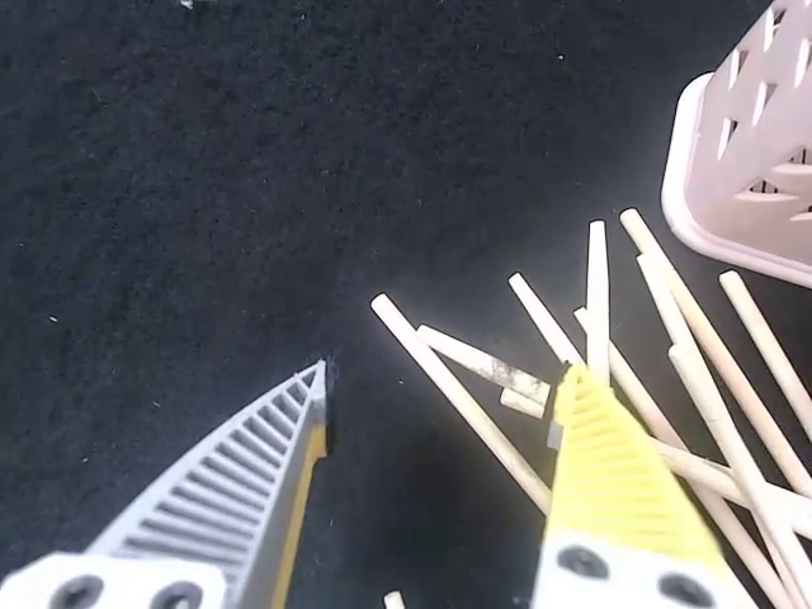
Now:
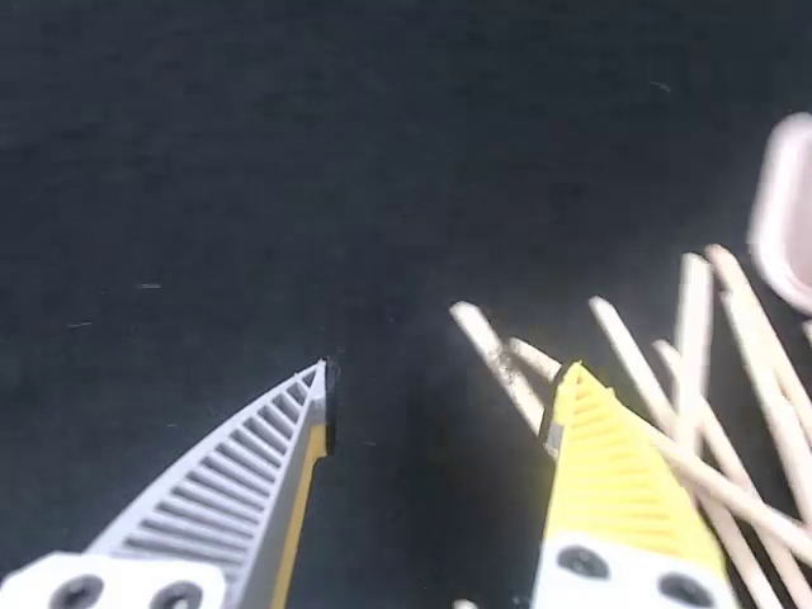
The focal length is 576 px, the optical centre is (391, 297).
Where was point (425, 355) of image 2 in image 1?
[347, 350]
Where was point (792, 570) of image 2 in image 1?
[723, 518]
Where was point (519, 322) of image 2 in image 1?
[437, 307]
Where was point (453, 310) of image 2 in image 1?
[374, 304]
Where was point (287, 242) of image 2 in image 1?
[199, 254]
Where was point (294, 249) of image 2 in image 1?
[207, 260]
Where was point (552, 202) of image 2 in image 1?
[461, 185]
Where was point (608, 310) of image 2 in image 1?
[525, 286]
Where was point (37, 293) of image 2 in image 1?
out of view
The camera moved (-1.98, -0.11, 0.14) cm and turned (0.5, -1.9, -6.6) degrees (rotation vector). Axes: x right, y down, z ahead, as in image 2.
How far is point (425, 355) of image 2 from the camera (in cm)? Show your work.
Same point in image 1: (347, 350)
Lens distortion: small
With the camera's turn undone = (347, 350) rotated by (-0.5, 1.9, 6.6) degrees = (360, 351)
Disparity in x = 360 - 425 = -65 px
Pixels from centre = 360 - 391 = -31 px
Depth = (focal length · move right - pixels from centre · move ahead) / disparity = (576 · (-1.98) - (-31) · 0.14) / (-65) = (-1140.48 - (-4.34)) / (-65) = -1136.14 / (-65) = 17.5 cm
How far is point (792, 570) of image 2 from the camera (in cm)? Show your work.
Same point in image 1: (723, 518)
Lens distortion: small
With the camera's turn undone = (723, 518) rotated by (-0.5, 1.9, 6.6) degrees = (721, 567)
Disparity in x = 721 - 792 = -71 px
Pixels from centre = 721 - 391 = 330 px
Depth = (focal length · move right - pixels from centre · move ahead) / disparity = (576 · (-1.98) - 330 · 0.14) / (-71) = (-1140.48 - 46.2) / (-71) = -1186.68 / (-71) = 16.7 cm
